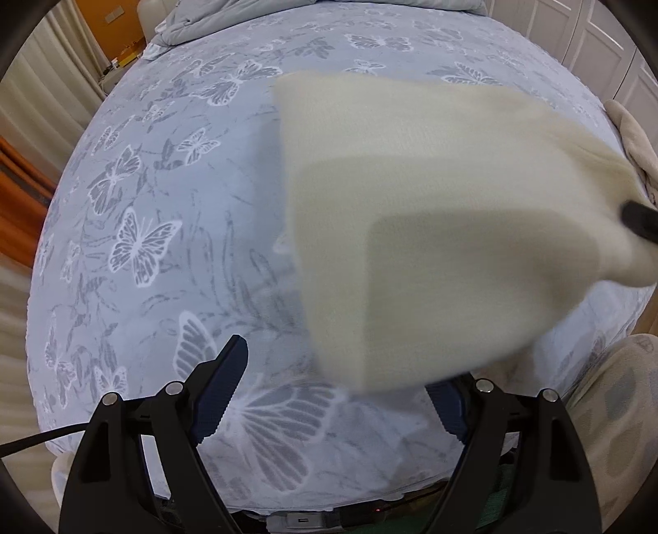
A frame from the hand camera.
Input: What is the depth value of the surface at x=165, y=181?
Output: 25.1 centimetres
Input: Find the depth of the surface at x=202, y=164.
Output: 25.2 centimetres
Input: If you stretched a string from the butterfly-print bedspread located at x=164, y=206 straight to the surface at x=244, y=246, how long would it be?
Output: 12.8 centimetres
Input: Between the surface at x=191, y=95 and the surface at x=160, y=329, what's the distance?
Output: 40.8 centimetres
